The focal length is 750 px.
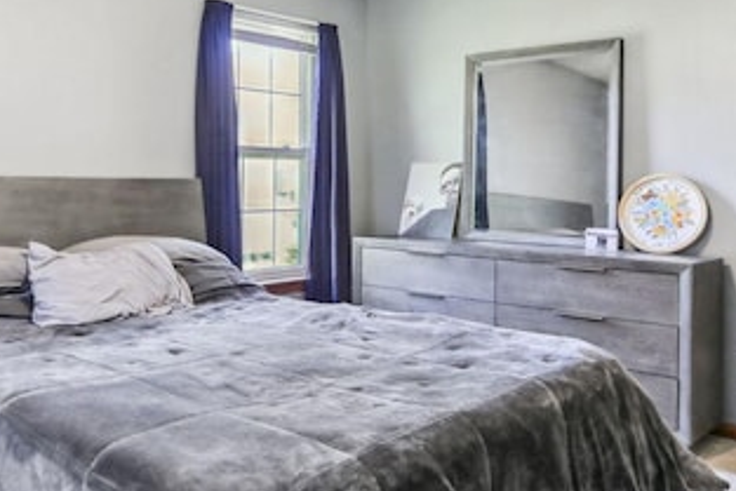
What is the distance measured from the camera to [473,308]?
13.9 feet

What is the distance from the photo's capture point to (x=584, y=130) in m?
4.35

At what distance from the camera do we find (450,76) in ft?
15.9

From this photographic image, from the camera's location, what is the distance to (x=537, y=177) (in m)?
4.51

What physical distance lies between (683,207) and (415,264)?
141 cm

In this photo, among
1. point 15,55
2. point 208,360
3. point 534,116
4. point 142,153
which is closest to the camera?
point 208,360

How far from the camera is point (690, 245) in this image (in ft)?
13.3

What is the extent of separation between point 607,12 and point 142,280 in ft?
9.70

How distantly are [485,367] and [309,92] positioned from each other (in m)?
3.01

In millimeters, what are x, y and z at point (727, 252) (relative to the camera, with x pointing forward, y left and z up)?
(4007, -1745, -13)

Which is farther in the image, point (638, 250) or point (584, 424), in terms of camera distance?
point (638, 250)

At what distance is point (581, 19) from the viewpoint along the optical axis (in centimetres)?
433

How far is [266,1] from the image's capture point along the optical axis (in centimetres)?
437

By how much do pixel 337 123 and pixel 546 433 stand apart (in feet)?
10.2

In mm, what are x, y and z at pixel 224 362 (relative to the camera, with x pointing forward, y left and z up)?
(2173, 421, -336)

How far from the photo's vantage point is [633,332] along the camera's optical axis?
3.78 metres

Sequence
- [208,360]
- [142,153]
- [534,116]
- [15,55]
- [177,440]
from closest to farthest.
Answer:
[177,440], [208,360], [15,55], [142,153], [534,116]

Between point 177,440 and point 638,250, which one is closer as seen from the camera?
point 177,440

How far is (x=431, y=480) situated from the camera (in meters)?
1.62

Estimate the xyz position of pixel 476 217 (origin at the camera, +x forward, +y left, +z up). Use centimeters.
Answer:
(474, -64, 19)

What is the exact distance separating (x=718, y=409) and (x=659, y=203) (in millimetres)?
1050

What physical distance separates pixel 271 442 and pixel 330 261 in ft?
10.7

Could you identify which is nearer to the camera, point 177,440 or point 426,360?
point 177,440
